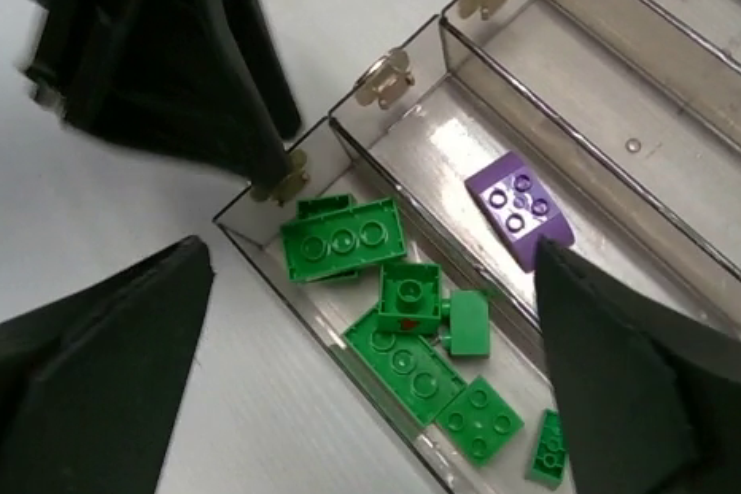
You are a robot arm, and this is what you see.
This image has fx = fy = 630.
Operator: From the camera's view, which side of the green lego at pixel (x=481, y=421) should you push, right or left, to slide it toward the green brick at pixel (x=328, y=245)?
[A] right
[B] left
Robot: [A]
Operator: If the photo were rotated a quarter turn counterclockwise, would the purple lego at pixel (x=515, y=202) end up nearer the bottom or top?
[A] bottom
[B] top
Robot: [B]
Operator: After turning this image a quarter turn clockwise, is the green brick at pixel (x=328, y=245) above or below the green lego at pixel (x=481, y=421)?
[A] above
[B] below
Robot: [A]
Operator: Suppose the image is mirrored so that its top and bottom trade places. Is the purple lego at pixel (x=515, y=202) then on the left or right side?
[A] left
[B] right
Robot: [B]
